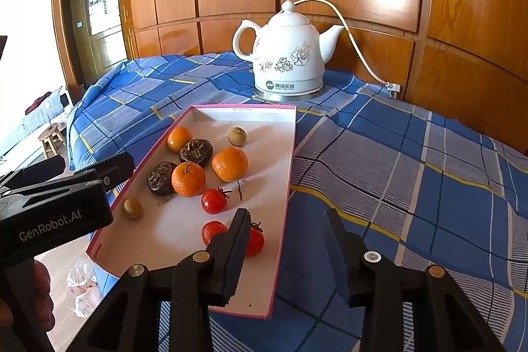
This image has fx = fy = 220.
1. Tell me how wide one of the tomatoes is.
Approx. 25 millimeters
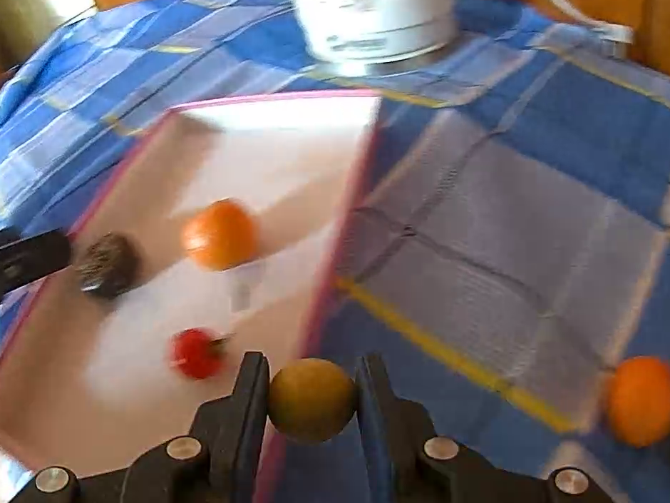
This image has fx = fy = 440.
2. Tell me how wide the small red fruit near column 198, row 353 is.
Approx. 26 millimeters
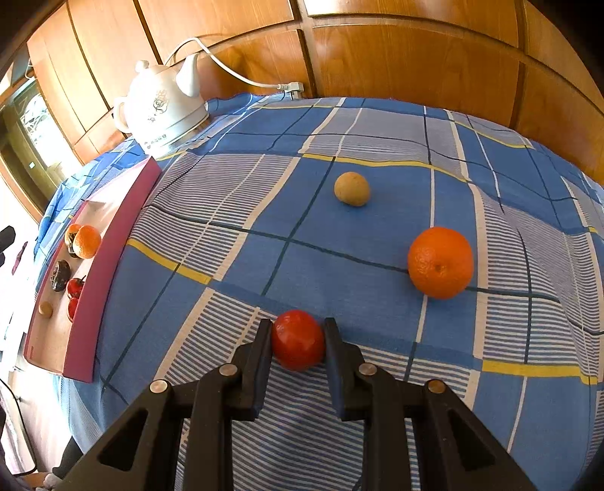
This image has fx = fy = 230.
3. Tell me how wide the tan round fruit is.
Approx. 27 millimeters
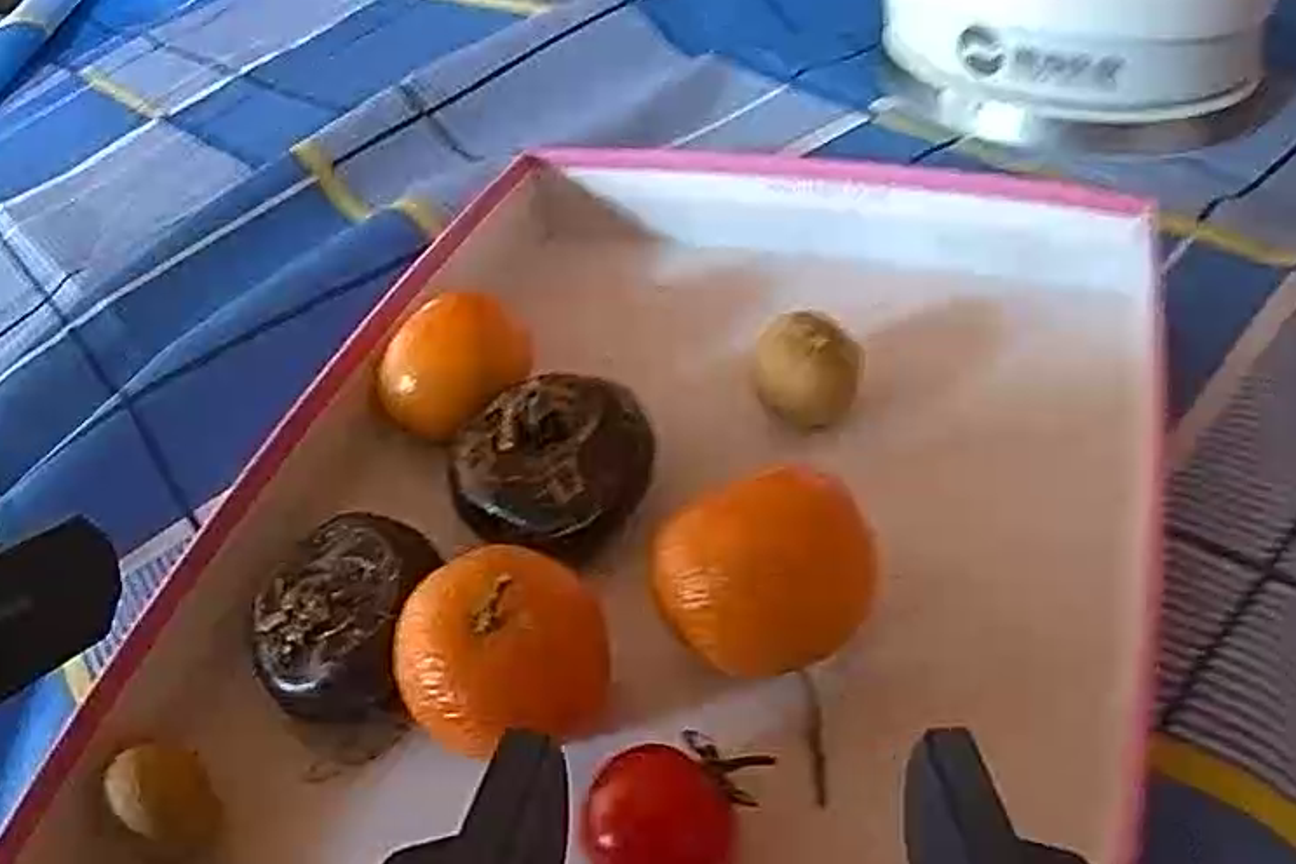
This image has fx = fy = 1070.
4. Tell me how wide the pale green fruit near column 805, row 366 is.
Approx. 25 millimeters
